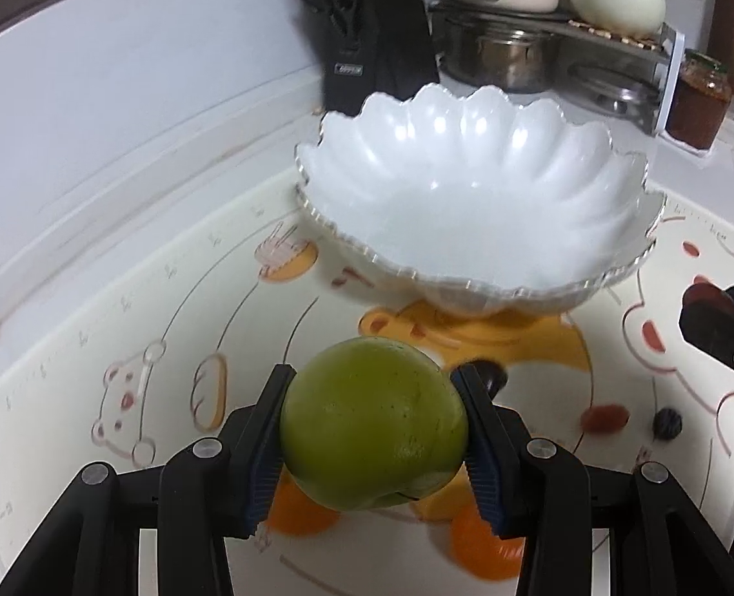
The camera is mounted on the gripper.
Q: Can you estimate how far the green fruit at [372, 425] is from the surface at [394, 371]? (Unit: metres)
A: 0.014 m
Q: The surface at [86, 133] and the surface at [424, 429]: distance? (Unit: metres)
A: 0.410 m
Q: I'd like the distance from the camera to the surface at [394, 371]. (Unit: metres)
A: 0.089 m
Q: Is the green fruit at [372, 425] less than 0.2 m away from where the picture was taken? Write 1 for yes and 0 for no.
A: 1
